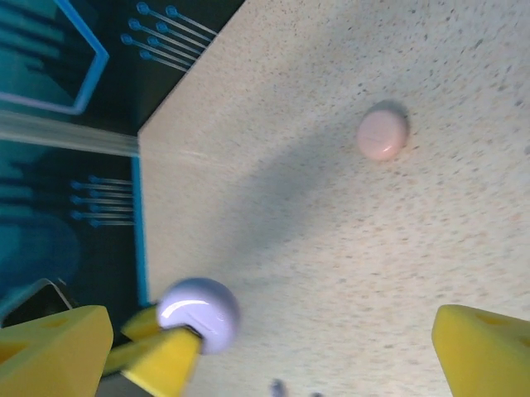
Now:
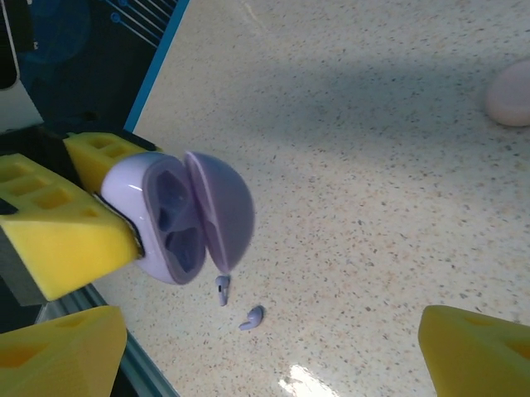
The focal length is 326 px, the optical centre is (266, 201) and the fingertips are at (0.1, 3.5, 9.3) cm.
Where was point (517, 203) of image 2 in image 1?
[427, 208]
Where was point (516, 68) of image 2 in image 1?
[365, 120]
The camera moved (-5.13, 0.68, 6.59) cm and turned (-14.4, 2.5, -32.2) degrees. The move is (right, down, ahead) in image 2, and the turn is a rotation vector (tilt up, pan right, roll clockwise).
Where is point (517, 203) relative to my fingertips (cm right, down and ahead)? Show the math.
In image 1: (427, 208)
Lens distortion: small
Corrected for the turn = (427, 208) rotated by (14.4, -2.5, 32.2) degrees = (404, 210)
Shift in x = 404 - 517 = -113 px
Pixels from centre = 404 - 266 = 138 px
Depth = (focal length * move right - pixels from centre * move ahead) / shift = (326 * (-5.13) - 138 * 6.59) / (-113) = (-1672.38 - 909.42) / (-113) = -2581.8 / (-113) = 22.8 cm
Right of the camera ≈ 17.8 cm
Down from the camera ≈ 0.1 cm
Offset = (right, down, depth) - fingertips = (17.8, 0.1, 22.8) - (0.1, 3.5, 9.3) = (17.7, -3.4, 13.5) cm
Would the fingertips close on that exact spot? no
